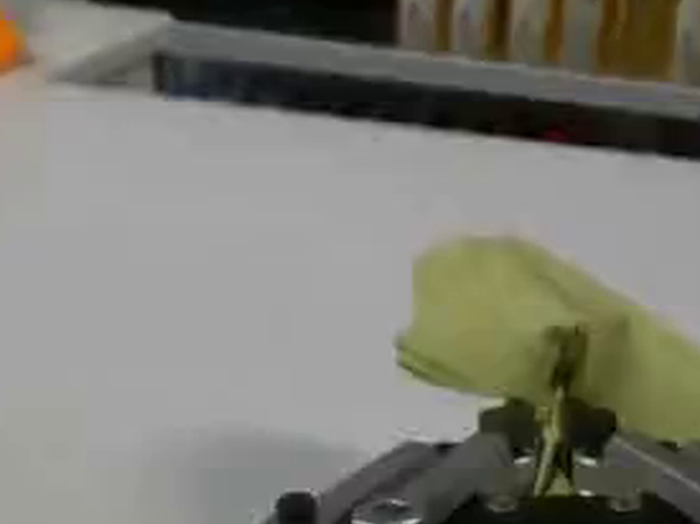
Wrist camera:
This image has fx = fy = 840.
1. Check the photo: how much farther is the surface at (189, 49) than the surface at (59, 502) (centimetres)?
86.8 centimeters.
2. Which would the camera see as farther away: the surface at (235, 451) or the surface at (668, 123)?
The surface at (668, 123).
3. Of the surface at (324, 301) and the surface at (441, 214), which lies nearer to the camera?
The surface at (324, 301).
4. What's the distance from my viewpoint to the surface at (169, 62) (centimetres)?
140.2 centimeters.
